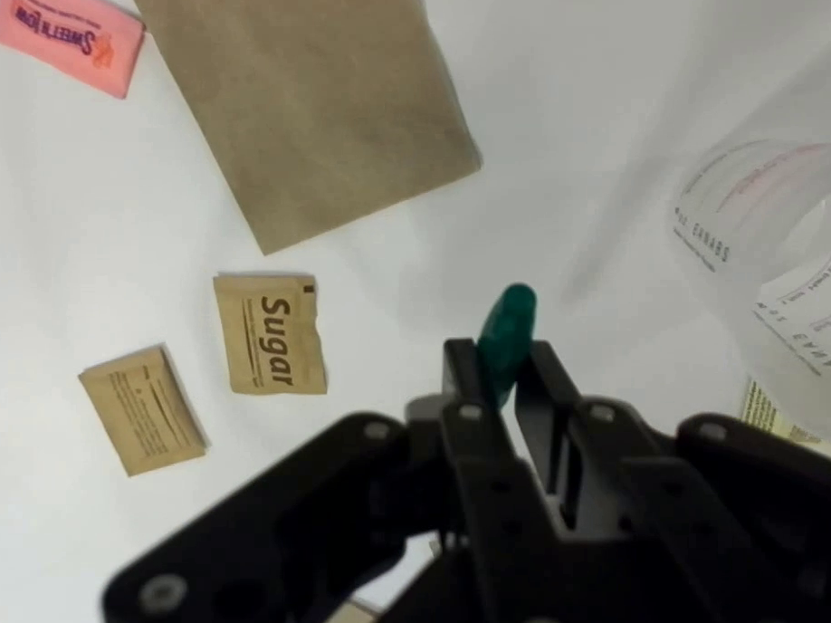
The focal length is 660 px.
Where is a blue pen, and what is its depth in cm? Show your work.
Location: (512, 311)
Opposite edges: (480, 333), (529, 355)
Span in pixels = sqrt((529 - 480)^2 + (355 - 333)^2) = 54 px
Real span: about 1.3 cm
Distance = focal length * real span / span in pixels = 660 * 1.3 / 54 = 15.9 cm
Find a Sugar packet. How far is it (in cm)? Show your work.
Location: (271, 333)
Opposite edges: (262, 273), (277, 393)
Span in pixels = sqrt((277 - 262)^2 + (393 - 273)^2) = 121 px
Real span: about 6.1 cm
Distance = focal length * real span / span in pixels = 660 * 6.1 / 121 = 33.3 cm
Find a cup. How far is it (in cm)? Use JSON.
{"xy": [736, 282], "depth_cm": 21.0}
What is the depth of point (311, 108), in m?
0.283
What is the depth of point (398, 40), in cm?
27.2
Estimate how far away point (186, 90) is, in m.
0.282
